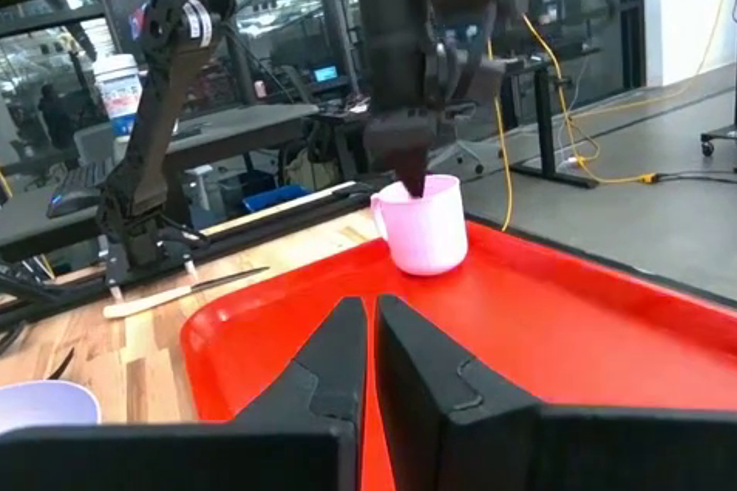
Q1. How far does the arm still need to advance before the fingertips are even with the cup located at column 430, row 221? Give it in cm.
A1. 38.6 centimetres

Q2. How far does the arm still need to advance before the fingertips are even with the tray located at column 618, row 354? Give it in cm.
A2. 20.9 centimetres

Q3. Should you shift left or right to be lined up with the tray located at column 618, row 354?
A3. Right

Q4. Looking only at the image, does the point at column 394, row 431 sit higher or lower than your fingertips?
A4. Lower

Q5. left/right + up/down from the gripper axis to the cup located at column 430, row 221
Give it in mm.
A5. Right 102 millimetres; down 115 millimetres

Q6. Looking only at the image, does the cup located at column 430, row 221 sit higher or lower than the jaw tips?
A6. Higher

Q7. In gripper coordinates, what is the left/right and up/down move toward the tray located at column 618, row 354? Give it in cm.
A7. Right 20.5 centimetres; down 15.4 centimetres

